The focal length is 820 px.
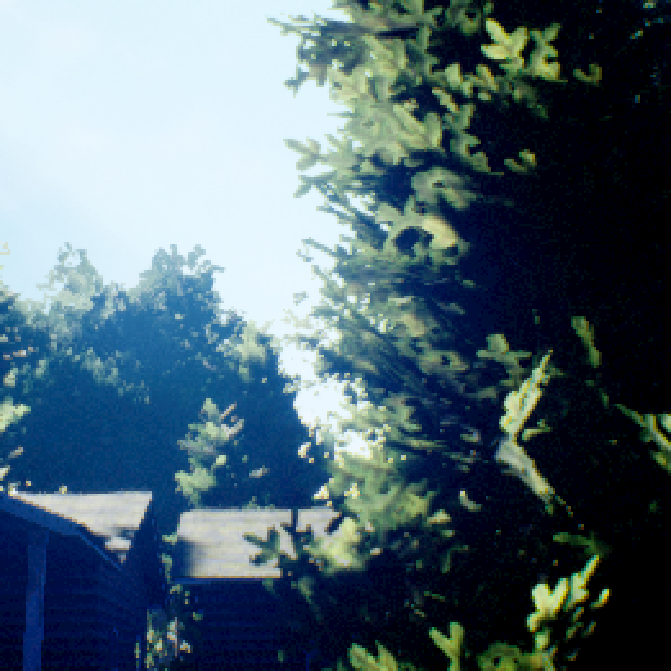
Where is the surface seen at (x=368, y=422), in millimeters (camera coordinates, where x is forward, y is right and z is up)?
(7616, 245, -754)

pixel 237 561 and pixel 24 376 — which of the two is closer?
pixel 237 561

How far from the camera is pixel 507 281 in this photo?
8.20m

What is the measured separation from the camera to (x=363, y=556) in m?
7.76

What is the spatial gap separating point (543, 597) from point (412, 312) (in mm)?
3559

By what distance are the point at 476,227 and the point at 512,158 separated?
2.35 ft

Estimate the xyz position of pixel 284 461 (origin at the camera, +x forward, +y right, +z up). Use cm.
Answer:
(5691, -371, -838)

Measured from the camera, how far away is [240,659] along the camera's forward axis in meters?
17.7

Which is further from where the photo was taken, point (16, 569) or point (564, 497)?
point (16, 569)

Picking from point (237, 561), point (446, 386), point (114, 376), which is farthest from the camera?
point (114, 376)

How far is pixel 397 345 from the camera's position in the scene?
28.0ft

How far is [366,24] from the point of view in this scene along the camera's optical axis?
9.00 metres

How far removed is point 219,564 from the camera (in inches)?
699

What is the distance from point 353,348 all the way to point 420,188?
1.99 meters

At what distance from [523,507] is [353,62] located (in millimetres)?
5316

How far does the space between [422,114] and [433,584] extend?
4331 mm

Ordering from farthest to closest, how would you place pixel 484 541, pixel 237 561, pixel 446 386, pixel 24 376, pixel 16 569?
1. pixel 24 376
2. pixel 237 561
3. pixel 16 569
4. pixel 446 386
5. pixel 484 541

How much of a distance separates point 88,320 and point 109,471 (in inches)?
737

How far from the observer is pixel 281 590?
7.66m

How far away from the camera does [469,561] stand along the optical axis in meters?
7.28

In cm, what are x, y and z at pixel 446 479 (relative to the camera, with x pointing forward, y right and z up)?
(718, 83, -114)

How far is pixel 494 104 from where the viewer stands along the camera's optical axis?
7561mm

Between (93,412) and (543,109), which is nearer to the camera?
(543,109)
